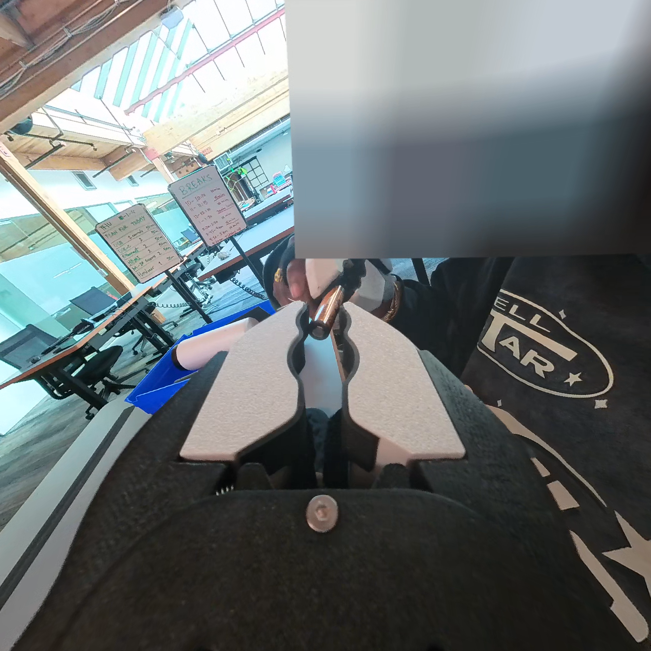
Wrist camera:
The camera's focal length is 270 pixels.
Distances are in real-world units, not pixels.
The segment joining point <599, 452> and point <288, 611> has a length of 0.219 meters.
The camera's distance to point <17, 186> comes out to 3.491 meters.
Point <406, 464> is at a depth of 0.062 meters.
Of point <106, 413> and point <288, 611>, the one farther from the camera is point <106, 413>.
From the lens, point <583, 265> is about 0.194 meters away.
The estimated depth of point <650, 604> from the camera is 0.144 meters.
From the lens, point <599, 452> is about 0.168 meters away.
